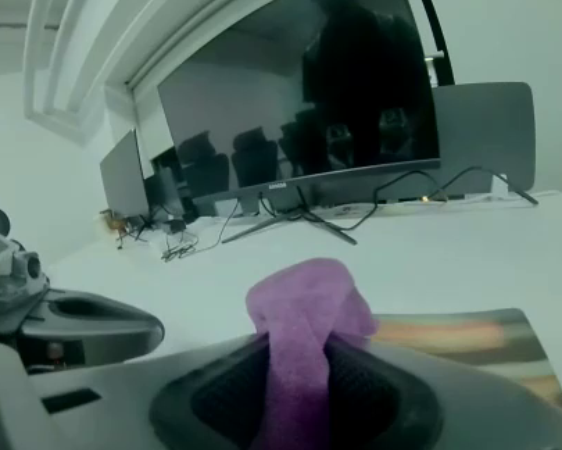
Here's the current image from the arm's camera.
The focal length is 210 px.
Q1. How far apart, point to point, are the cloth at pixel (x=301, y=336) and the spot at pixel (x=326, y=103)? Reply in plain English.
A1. They're about 34.9 cm apart.

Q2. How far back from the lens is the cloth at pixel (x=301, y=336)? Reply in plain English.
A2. 8.1 cm or so.

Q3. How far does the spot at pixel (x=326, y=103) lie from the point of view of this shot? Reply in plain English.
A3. About 31.5 cm.

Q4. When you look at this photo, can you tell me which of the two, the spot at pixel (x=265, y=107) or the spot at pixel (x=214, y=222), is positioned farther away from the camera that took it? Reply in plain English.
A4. I think the spot at pixel (x=214, y=222).

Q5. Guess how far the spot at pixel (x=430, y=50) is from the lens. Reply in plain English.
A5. Its depth is about 45.3 cm.

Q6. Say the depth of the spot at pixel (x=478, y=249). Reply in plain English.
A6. About 21.7 cm from the camera.

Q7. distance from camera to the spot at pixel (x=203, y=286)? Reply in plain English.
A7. Its depth is about 34.3 cm.

